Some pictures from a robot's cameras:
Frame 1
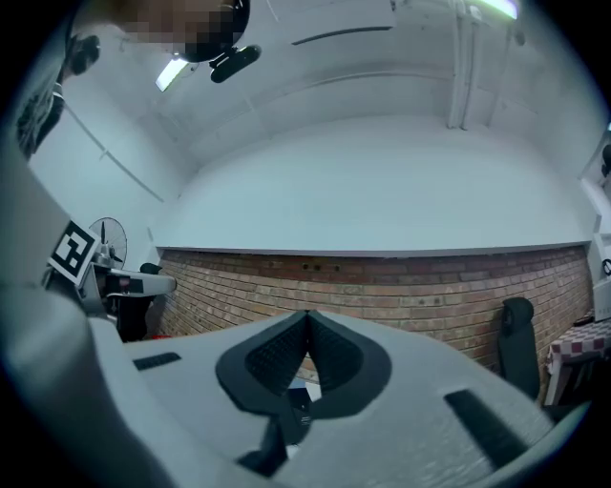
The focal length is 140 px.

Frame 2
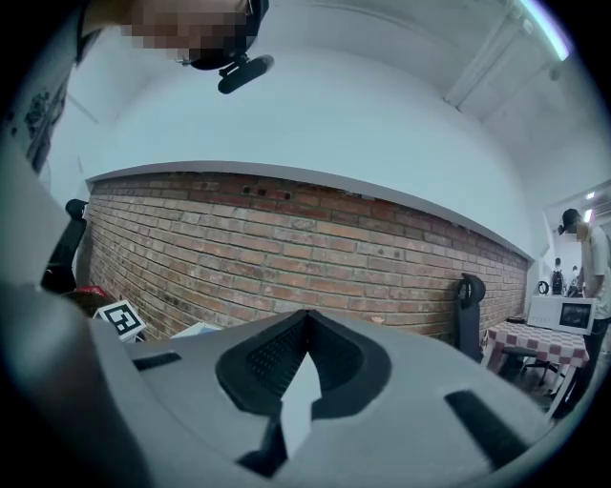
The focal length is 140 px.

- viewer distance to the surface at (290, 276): 22.0 inches.
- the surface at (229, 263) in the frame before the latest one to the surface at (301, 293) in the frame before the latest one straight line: 26.4 inches.
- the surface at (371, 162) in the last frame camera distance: 19.8 inches.
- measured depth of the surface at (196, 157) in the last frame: 19.3 inches.
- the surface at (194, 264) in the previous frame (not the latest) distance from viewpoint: 49.0 inches.
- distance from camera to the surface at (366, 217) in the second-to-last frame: 28.7 inches.
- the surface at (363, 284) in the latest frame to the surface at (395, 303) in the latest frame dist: 7.1 inches.
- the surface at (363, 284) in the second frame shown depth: 22.1 inches.
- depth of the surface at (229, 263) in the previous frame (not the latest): 42.6 inches.
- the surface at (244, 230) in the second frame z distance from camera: 23.0 inches.
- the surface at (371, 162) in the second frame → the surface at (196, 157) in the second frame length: 29.1 inches.
